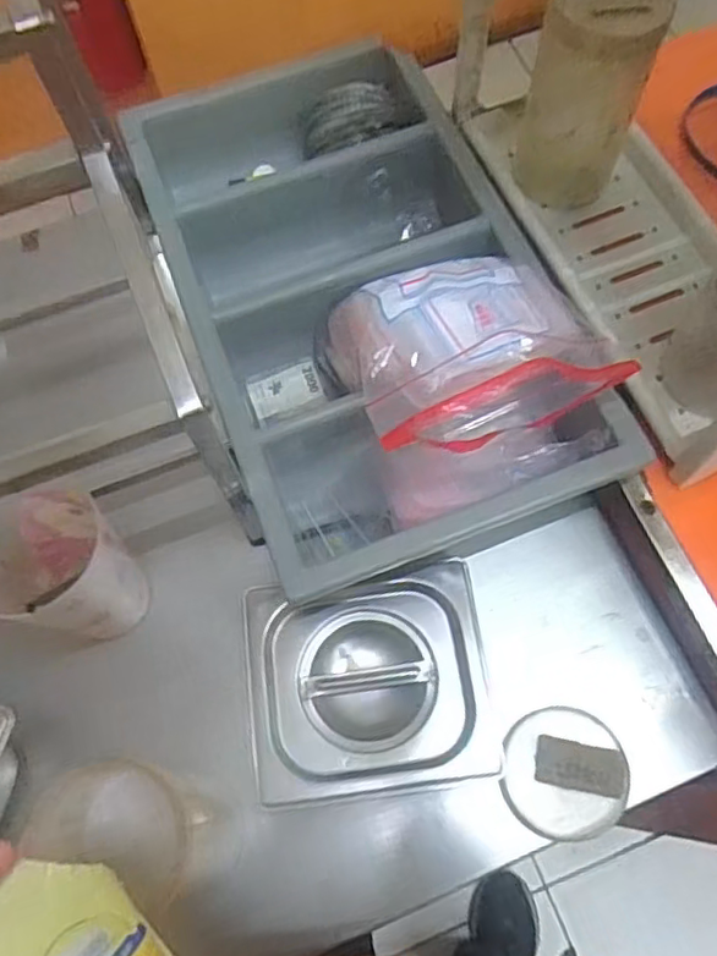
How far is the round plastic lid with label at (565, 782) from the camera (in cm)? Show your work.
Edges: (565, 706), (565, 842)
True size ~ 9.7 cm
Size in the image = 842 - 706 = 136 px
Focal length ~ 750 px
Depth = focal length * true size / size in the image = 750 * 9.7 / 136 = 53.5 cm
